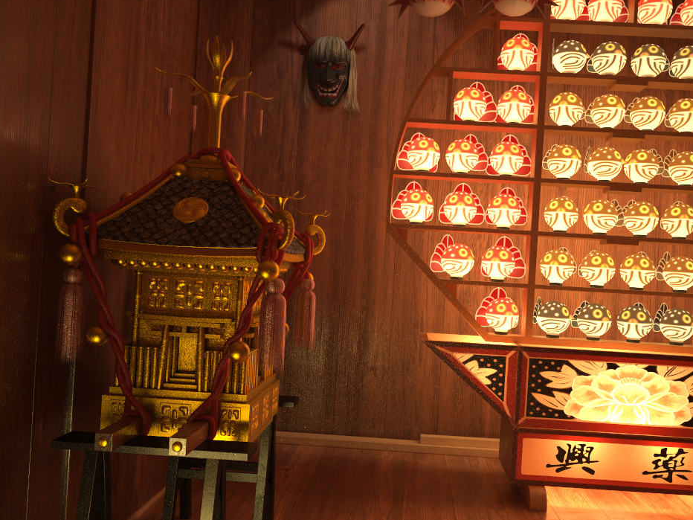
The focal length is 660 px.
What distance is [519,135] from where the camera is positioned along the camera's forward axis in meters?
3.30

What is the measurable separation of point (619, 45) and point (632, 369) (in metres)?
1.33

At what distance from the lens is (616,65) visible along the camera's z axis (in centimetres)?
265

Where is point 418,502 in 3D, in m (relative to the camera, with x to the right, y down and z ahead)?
(0.28, 0.94, 2.51)

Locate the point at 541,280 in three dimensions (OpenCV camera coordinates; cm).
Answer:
(99, 10, 328)

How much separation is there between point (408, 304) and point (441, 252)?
2.00ft

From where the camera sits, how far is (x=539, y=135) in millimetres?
2674

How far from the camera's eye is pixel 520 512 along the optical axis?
2.43 meters

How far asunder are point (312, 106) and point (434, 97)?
623 mm

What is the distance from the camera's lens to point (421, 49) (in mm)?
3356

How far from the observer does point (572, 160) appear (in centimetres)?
265

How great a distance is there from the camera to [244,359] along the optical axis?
1.62m

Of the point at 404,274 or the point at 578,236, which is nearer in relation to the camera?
the point at 578,236

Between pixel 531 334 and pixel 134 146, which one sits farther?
pixel 531 334

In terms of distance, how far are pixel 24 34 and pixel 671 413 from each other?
8.09ft

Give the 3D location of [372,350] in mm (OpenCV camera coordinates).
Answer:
(132, 460, 3355)

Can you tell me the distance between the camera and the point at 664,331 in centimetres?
265

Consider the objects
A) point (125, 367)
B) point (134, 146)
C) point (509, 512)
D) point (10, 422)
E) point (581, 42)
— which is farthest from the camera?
point (581, 42)

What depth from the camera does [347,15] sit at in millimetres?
3396

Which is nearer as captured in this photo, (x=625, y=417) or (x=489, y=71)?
(x=625, y=417)

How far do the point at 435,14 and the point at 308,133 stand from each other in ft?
3.50

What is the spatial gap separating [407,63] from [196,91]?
1.64 m

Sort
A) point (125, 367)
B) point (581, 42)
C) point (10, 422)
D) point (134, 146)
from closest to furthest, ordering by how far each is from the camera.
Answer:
point (10, 422) → point (125, 367) → point (134, 146) → point (581, 42)
